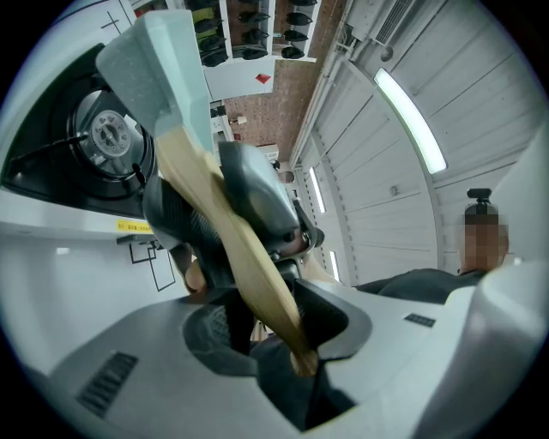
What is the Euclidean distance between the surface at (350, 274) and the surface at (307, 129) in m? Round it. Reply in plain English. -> They're about 3.6 m apart.
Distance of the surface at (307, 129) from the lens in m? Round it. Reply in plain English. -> Somewhere near 2.7 m.
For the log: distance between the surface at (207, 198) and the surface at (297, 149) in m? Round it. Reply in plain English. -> About 4.1 m apart.
